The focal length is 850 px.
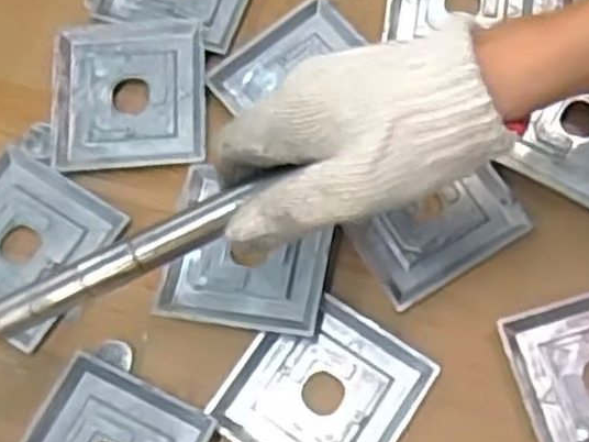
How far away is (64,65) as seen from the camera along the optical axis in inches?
20.26

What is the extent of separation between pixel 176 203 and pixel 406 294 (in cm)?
14.0

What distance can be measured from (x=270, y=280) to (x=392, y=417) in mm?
96

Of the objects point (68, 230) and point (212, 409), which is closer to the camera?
point (212, 409)

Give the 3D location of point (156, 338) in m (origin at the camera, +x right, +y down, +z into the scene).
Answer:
(-0.074, 0.063, 0.466)

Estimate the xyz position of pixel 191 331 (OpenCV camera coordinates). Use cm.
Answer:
(-5.5, 5.9, 46.3)

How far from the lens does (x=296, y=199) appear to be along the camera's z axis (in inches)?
14.42

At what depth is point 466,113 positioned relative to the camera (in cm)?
33.8

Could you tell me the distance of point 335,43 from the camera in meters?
0.51

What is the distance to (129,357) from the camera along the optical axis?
0.46 m

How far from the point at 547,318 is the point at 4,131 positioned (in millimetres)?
331

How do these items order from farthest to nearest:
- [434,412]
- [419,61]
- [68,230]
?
[68,230] → [434,412] → [419,61]

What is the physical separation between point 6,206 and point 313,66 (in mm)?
220

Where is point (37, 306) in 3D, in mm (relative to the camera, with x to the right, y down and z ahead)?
(-116, 39, 398)

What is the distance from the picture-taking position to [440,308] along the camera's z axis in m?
0.45

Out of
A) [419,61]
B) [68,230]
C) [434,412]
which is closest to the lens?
[419,61]

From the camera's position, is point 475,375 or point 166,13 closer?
point 475,375

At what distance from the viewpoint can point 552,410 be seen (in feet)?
1.40

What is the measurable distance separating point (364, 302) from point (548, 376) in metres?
0.10

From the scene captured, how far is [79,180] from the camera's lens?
496mm

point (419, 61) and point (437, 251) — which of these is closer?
point (419, 61)

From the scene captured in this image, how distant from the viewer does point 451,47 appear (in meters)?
0.35

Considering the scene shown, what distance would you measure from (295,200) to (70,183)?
181 millimetres
